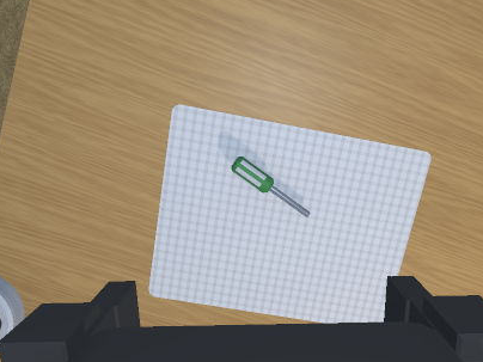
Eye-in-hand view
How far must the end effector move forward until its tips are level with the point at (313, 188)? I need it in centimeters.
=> Approx. 19.8 centimeters.
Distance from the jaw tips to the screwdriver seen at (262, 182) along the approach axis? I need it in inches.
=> The screwdriver seen at (262, 182) is 7.1 inches ahead.
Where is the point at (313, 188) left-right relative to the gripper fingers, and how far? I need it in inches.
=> Maybe 2.1 inches right.
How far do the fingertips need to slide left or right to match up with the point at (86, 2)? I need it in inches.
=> It's 6.1 inches left.
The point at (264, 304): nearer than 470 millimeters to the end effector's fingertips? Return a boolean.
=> true
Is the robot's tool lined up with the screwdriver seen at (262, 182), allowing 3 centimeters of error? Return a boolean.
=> true
